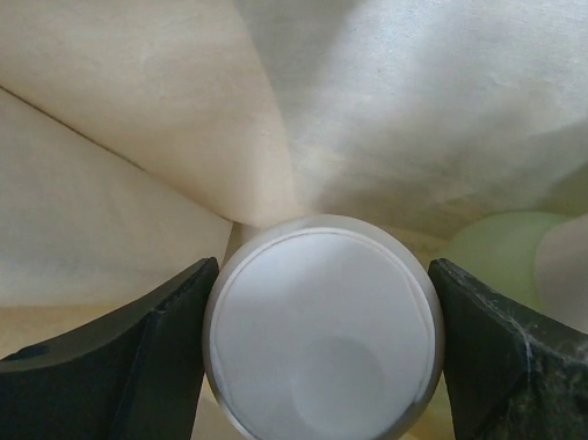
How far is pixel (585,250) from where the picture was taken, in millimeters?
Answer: 110 mm
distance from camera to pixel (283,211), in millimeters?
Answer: 253 mm
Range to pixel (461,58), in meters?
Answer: 0.129 m
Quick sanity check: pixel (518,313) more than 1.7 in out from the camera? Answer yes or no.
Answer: Yes
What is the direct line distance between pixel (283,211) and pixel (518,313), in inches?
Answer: 6.7 in
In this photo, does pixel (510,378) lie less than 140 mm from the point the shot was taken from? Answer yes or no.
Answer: Yes
